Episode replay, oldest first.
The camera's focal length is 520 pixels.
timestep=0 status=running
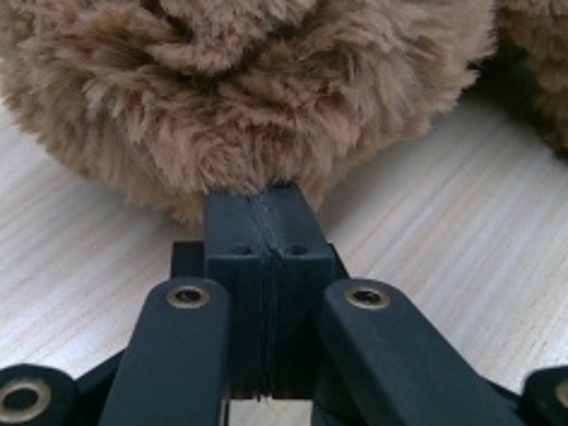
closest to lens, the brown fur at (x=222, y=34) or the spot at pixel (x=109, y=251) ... the brown fur at (x=222, y=34)
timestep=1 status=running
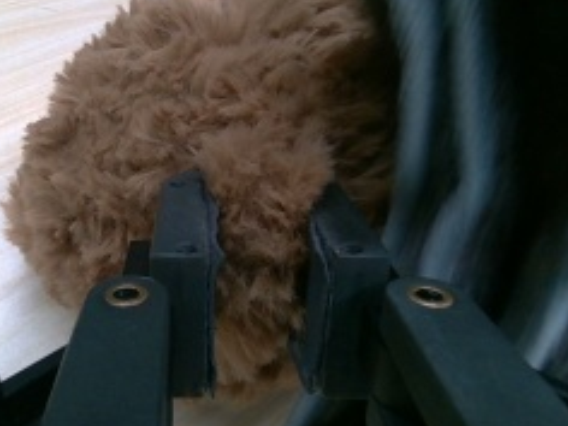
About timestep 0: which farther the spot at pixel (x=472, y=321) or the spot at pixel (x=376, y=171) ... the spot at pixel (x=376, y=171)
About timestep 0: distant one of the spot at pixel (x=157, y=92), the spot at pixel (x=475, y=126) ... the spot at pixel (x=475, y=126)
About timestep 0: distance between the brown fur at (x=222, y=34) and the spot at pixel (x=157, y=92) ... 0.7 inches
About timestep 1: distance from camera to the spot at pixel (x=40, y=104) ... 9.0 inches
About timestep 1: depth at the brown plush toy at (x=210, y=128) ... 4.1 inches
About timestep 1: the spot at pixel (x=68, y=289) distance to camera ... 5.5 inches
